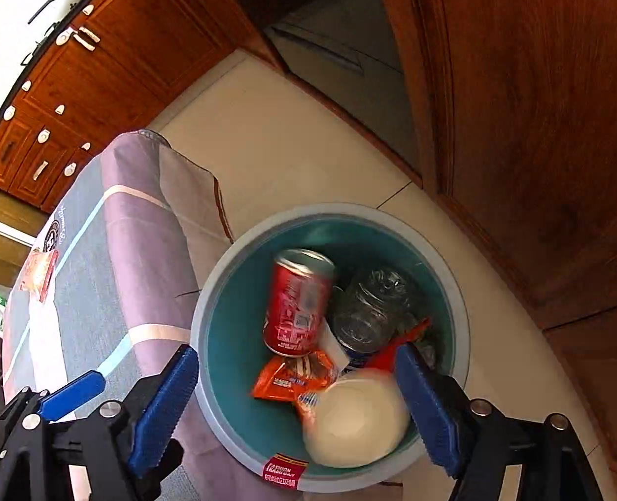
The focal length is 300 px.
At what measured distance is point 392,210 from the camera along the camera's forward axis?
2.232ft

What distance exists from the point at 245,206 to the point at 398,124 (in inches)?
20.49

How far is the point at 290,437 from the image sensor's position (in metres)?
0.254

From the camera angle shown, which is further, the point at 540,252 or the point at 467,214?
the point at 467,214

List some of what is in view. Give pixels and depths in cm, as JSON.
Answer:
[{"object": "red cola can", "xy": [298, 303], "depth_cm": 27.9}, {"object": "white paper cup", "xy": [355, 423], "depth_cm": 20.0}, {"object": "wrapped snack", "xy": [36, 272], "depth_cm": 32.3}]

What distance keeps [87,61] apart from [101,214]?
1.067 meters

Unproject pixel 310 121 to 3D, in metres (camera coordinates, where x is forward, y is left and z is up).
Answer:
(0.875, -0.009, 0.396)

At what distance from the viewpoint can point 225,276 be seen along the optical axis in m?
0.272

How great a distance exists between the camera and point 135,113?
110.4 centimetres

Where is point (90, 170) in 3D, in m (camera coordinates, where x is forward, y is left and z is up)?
(0.380, 0.344, 0.134)

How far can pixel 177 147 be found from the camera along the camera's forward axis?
3.725 ft

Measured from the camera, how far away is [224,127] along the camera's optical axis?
41.08 inches

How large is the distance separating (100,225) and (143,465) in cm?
33.1

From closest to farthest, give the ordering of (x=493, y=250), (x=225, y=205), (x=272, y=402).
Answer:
1. (x=272, y=402)
2. (x=493, y=250)
3. (x=225, y=205)

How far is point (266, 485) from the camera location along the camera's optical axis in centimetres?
20.6

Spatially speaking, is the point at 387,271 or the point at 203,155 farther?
the point at 203,155

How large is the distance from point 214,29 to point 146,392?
4.571 ft

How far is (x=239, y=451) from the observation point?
20.3 cm
